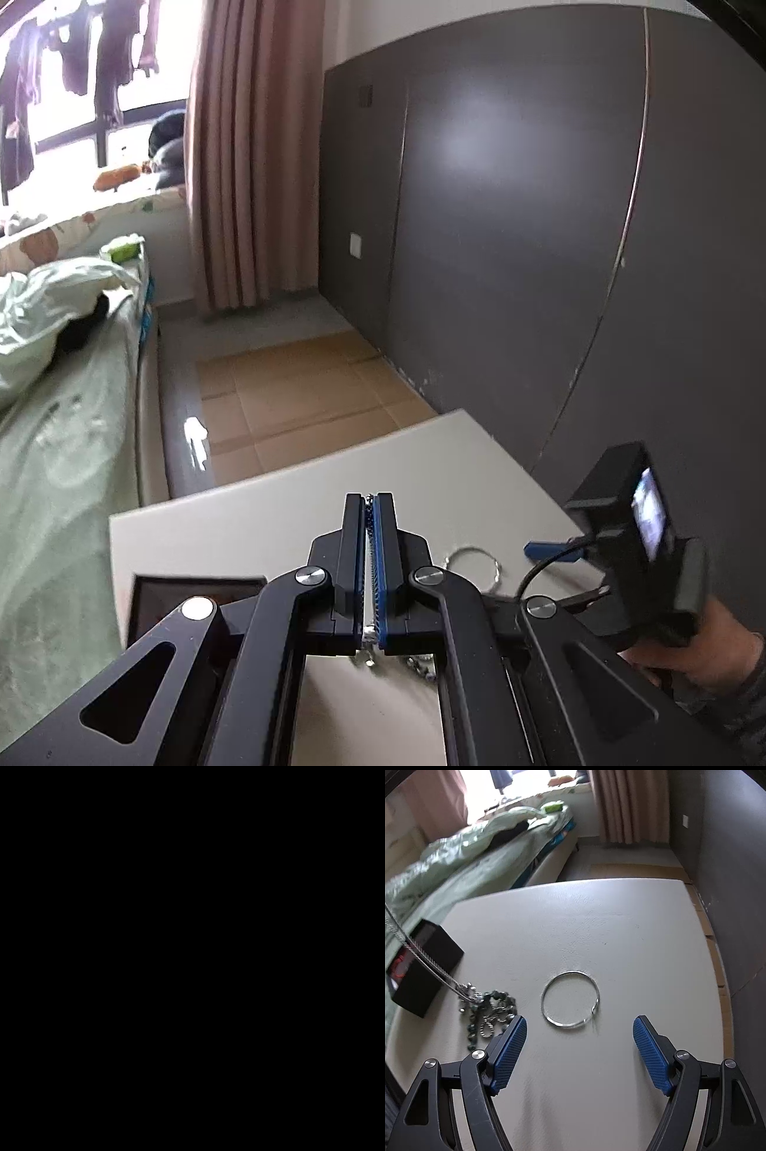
which is nearer, the spot at pixel (354, 644) or the spot at pixel (620, 306)
Tell me briefly.
=> Looks like the spot at pixel (354, 644).
I'd like to know how much farther the spot at pixel (321, 219) is than the spot at pixel (426, 438) from where the camera is. Tell me briefly.
=> About 115.4 centimeters.
How far does the spot at pixel (437, 283) lie from the point of view of this shot? Answer in a sentence.
=> The depth is 98.7 centimeters.
How far off is the spot at pixel (225, 526) from whoever took this picture? Tell me briefly.
=> 29.4 centimeters.
please estimate depth for the spot at pixel (337, 294)
Answer in a sentence.
=> The camera is 161.2 centimeters from the spot at pixel (337, 294).
How far is the spot at pixel (426, 438) away from the spot at pixel (620, 306)? Tell me briefly.
=> Around 44.0 centimeters.
